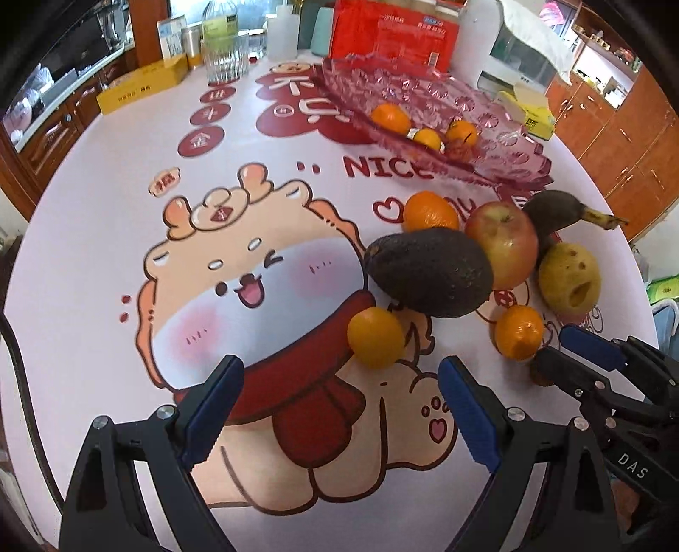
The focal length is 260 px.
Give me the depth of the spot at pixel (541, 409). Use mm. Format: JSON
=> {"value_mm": 154}
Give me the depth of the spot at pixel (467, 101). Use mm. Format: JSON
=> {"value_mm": 267}
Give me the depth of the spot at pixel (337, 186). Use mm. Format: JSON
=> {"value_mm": 214}
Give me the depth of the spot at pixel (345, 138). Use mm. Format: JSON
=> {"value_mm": 248}
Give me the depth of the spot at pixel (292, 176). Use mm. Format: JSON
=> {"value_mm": 213}
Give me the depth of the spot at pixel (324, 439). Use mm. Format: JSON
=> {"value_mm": 135}
